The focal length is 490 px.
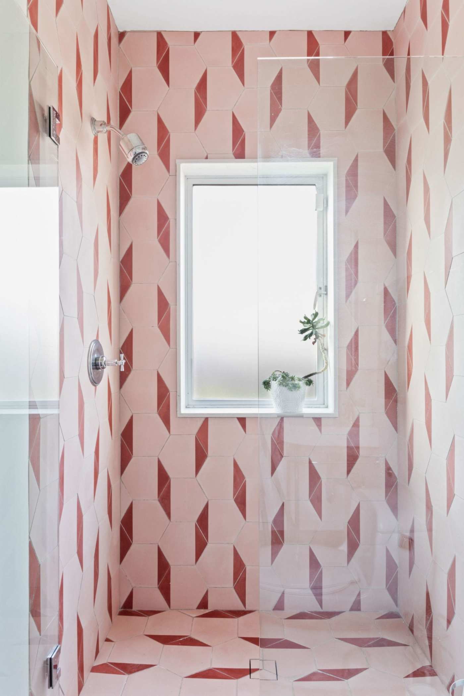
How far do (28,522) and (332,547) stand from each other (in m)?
0.78

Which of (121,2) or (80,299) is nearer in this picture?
(80,299)

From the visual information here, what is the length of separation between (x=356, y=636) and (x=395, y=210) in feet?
3.41

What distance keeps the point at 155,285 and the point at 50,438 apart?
4.84 ft

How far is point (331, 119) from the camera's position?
1.19m

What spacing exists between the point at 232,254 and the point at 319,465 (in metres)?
1.34

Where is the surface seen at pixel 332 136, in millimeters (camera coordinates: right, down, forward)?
(245, -516, 1194)

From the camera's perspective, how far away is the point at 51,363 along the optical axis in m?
0.77

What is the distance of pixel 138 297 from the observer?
85.7 inches

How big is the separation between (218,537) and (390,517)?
44.5 inches

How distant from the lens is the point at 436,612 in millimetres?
1182

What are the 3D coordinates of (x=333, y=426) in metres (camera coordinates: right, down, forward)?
(0.25, 0.19, 1.21)

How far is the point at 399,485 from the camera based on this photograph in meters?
1.20

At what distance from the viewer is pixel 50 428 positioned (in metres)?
0.77

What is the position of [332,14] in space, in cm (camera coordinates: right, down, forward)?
(41, -138, 202)

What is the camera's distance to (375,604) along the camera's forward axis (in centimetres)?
120

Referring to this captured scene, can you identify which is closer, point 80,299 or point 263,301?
point 263,301

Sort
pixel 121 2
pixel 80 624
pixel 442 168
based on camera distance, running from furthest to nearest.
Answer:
pixel 121 2 > pixel 80 624 > pixel 442 168

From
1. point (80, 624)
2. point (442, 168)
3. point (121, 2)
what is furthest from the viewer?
point (121, 2)

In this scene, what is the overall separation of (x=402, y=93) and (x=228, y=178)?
1.22 m

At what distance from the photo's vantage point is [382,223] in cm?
120

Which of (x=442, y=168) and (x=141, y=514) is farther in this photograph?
(x=141, y=514)

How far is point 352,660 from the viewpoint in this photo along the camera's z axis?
1168mm
